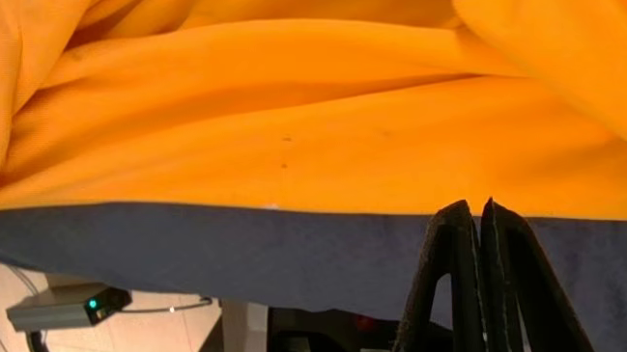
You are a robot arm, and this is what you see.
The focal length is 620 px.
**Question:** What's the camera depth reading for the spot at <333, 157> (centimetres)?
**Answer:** ~28.1 centimetres

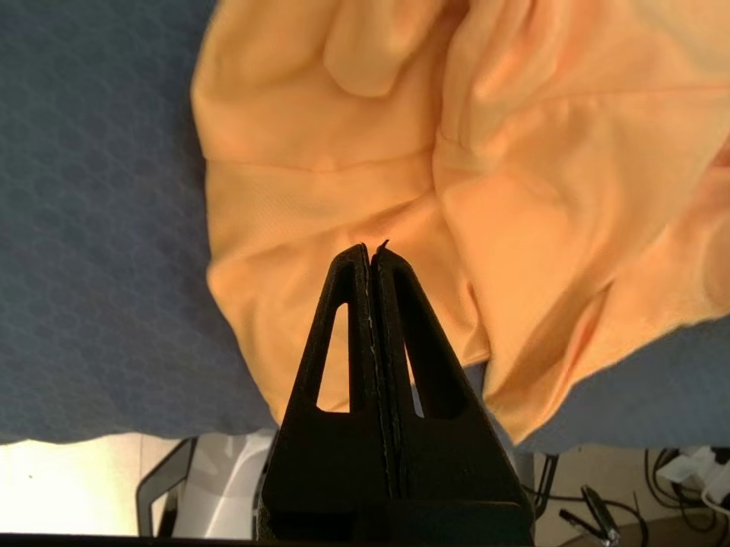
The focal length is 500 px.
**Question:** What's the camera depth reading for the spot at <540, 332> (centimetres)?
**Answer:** ~18.9 centimetres

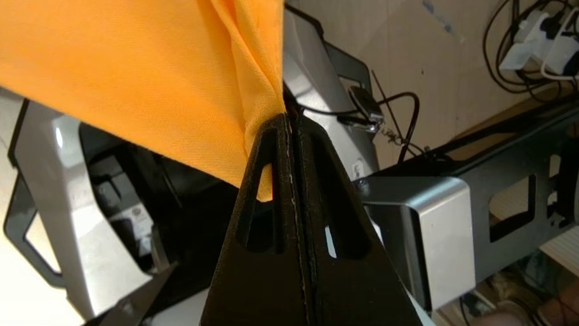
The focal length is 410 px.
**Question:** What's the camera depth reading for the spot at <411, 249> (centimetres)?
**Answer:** ~36.3 centimetres

